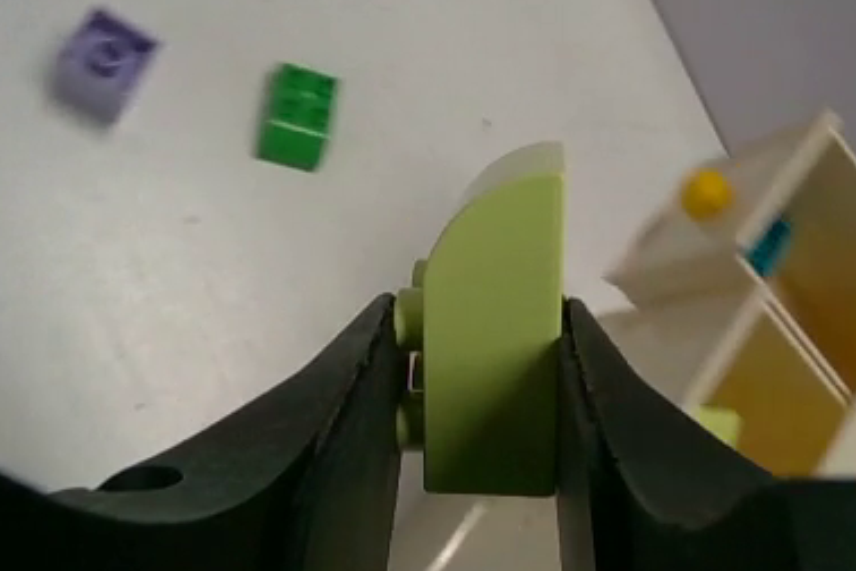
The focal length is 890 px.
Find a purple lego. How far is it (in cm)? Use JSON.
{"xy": [103, 62], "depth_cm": 38.4}
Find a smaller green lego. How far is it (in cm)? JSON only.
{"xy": [295, 125], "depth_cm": 44.3}
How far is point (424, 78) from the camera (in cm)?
50.8
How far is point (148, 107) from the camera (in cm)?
42.8
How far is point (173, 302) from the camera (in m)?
0.415
